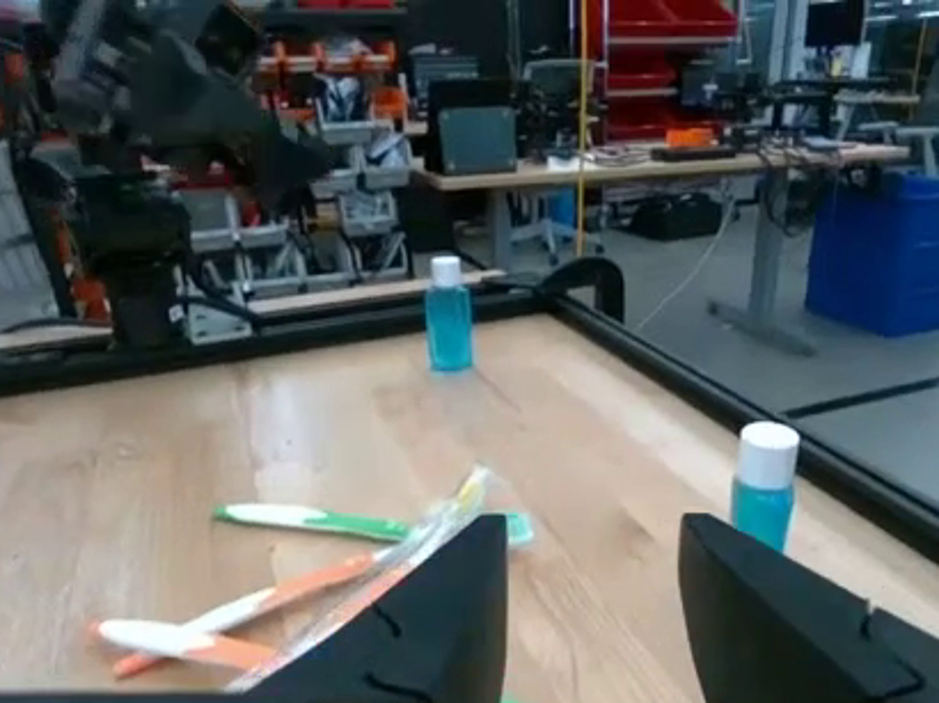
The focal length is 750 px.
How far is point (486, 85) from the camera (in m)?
2.21
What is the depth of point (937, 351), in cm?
294.8
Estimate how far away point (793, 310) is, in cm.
345.1
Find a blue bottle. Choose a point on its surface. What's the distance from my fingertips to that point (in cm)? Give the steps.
Where the fingertips would meet: pixel (593, 543), depth ≈ 10.9 cm
Blue bottle: pixel (770, 438), depth ≈ 29.9 cm
Ahead = object depth − fingertip depth = 29.9 − 10.9 = 19.0 cm
Right of the fingertips ≈ 9.0 cm
Down from the fingertips ≈ -1.0 cm
Straight-line distance = √(ahead² + right² + down²) = √(19.0² + 9.0² + (-1.0)²) = 21.0 cm
